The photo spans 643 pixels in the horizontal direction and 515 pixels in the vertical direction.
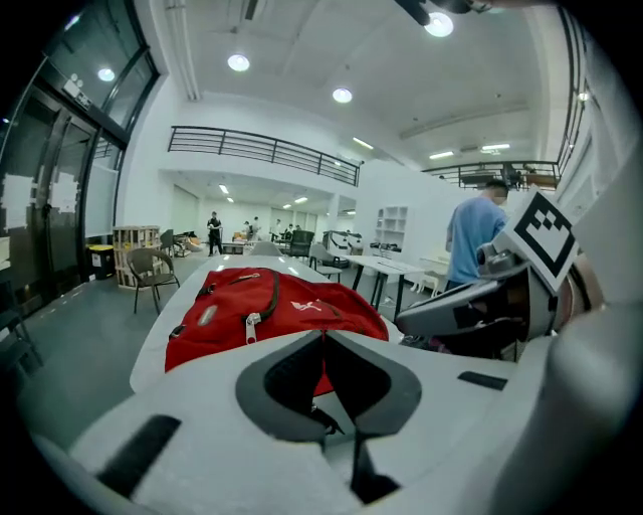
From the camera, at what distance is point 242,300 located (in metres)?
0.218

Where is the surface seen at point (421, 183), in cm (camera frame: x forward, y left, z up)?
(302.1, -235.3, 175.1)

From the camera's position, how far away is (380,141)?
446.1cm

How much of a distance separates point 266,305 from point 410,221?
3.792m

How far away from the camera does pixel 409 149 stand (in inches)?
189.50

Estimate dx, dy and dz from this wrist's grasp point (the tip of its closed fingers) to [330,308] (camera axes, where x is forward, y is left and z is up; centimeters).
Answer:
(22.4, -1.0, -6.2)

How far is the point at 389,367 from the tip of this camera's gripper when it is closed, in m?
0.059

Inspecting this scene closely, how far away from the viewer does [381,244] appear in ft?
11.814

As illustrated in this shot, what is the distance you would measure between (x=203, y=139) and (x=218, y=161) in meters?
0.791

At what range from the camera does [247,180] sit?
3.674 metres

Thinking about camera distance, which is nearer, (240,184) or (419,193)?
(419,193)

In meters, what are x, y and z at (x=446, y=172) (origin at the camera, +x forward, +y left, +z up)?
(3.676, -3.979, 2.719)

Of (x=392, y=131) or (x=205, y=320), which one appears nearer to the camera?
(x=205, y=320)

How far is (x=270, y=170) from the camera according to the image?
3635 mm

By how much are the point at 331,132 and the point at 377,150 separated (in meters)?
1.922

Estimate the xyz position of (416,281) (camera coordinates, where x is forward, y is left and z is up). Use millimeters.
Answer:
(2976, -2049, -517)

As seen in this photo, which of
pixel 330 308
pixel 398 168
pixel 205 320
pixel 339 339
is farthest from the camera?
pixel 398 168

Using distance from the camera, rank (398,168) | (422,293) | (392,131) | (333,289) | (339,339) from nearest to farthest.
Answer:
(339,339)
(333,289)
(422,293)
(398,168)
(392,131)

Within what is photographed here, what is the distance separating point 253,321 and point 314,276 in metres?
0.650

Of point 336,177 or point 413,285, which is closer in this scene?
point 413,285

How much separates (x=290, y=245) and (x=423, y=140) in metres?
6.091

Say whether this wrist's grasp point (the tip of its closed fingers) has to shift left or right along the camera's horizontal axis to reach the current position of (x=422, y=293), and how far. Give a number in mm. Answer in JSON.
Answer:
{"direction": "right", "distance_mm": 2135}

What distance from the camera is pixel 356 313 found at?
42.9 centimetres

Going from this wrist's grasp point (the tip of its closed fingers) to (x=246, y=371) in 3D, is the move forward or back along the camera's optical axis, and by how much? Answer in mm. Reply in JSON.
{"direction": "back", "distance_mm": 56}

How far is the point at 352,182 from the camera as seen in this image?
4795mm

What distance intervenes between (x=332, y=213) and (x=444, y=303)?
4795mm

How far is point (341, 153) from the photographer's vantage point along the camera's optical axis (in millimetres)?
4495
